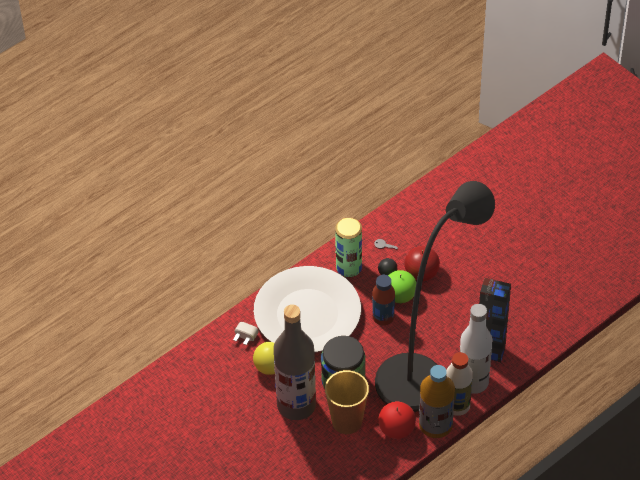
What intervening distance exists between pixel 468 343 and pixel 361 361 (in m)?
0.21

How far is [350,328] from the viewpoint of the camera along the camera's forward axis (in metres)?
3.96

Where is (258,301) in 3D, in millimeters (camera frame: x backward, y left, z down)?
(-4009, 123, 123)

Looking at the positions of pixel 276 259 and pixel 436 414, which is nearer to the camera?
pixel 436 414

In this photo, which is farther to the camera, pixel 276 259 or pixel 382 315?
pixel 276 259

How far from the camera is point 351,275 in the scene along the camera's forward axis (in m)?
4.06

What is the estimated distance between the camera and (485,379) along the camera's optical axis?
3.86 metres

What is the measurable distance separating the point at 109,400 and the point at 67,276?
3.842ft

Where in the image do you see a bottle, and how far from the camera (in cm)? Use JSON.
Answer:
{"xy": [436, 403], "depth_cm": 373.0}

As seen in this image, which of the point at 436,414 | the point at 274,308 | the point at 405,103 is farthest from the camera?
the point at 405,103

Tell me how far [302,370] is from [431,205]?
610 millimetres

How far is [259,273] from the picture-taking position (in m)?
5.01

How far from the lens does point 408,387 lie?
12.712 ft

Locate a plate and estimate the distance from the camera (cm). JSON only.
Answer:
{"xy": [316, 301], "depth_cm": 402.5}

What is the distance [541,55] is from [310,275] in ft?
4.01

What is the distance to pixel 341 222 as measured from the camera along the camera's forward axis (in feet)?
13.07

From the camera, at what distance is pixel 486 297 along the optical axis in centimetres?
378.2

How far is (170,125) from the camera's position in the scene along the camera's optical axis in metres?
5.33

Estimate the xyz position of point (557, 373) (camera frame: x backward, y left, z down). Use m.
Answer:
(-4.808, -0.569, 0.320)
